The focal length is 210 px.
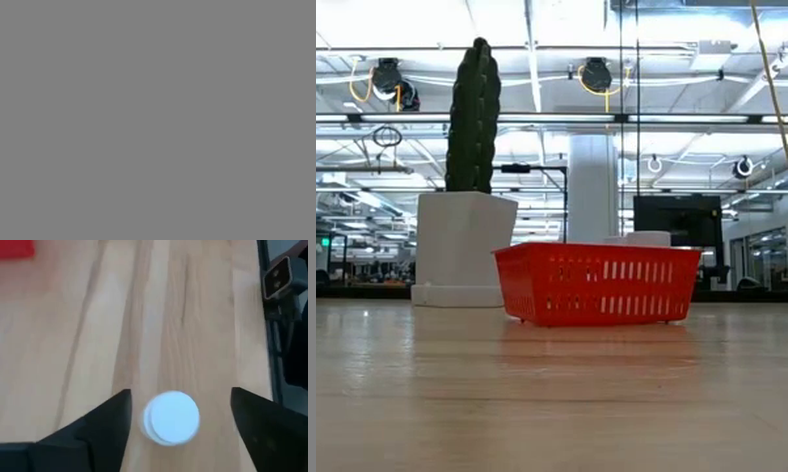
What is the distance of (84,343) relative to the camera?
23.0cm

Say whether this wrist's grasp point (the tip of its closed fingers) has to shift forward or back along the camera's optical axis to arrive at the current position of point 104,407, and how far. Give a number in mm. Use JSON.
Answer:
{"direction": "back", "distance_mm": 26}

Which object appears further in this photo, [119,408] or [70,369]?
[70,369]

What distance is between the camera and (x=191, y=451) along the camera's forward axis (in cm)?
21.8

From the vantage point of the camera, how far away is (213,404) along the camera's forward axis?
23.9cm

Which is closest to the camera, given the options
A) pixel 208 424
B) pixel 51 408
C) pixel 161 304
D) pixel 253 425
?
pixel 253 425

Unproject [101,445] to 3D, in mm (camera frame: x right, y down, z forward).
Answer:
(-17, 29, 67)

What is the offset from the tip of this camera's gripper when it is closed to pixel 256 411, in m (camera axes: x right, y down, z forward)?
(0.027, 0.001, -0.029)

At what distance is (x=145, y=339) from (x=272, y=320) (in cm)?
17.4

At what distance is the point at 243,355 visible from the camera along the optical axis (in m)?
0.27

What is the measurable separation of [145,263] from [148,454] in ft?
0.77

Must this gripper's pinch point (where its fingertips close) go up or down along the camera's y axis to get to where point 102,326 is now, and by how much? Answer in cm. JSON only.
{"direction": "up", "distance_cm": 5.3}

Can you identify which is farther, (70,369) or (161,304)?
(161,304)

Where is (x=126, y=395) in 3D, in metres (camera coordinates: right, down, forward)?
(-0.013, 0.018, 0.097)

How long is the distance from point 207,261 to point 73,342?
8.69 inches

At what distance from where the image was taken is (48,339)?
0.22m

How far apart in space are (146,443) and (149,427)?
65mm

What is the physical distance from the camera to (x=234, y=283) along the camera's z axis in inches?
11.90

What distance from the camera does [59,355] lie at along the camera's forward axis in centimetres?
22.1

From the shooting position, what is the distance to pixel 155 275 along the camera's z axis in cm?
27.7

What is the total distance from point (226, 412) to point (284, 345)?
0.12 meters

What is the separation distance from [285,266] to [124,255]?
20.7cm

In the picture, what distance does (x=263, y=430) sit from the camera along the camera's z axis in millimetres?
76

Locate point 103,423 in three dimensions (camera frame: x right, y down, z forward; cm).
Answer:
(-1.7, 2.3, 7.0)

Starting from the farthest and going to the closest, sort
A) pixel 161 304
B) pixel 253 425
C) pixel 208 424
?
pixel 161 304, pixel 208 424, pixel 253 425

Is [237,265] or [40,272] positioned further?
[237,265]

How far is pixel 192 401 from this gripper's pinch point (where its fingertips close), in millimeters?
59
